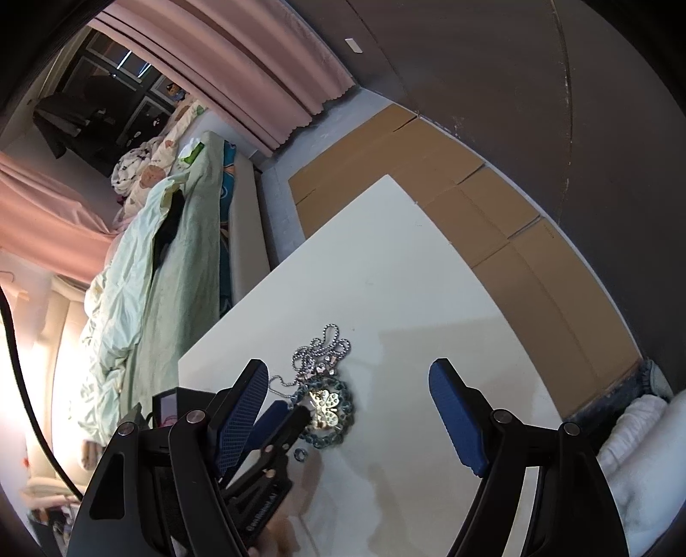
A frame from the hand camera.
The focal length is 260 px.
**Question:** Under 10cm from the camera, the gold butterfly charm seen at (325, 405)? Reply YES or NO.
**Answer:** NO

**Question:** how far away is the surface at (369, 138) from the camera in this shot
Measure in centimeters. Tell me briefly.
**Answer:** Roughly 102.4cm.

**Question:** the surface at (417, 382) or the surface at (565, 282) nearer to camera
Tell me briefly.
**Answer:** The surface at (417, 382) is closer.

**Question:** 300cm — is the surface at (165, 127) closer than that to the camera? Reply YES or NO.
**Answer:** YES

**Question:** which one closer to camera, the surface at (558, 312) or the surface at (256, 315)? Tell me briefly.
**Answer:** The surface at (256, 315) is nearer the lens.

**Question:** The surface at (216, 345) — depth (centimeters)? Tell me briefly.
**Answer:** Close to 33.4cm.

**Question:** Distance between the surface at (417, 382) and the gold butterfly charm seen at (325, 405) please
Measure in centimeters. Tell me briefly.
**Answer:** It comes to 8.3cm.

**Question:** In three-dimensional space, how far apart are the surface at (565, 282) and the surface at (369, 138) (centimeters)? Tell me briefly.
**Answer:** That's roughly 96.1cm.

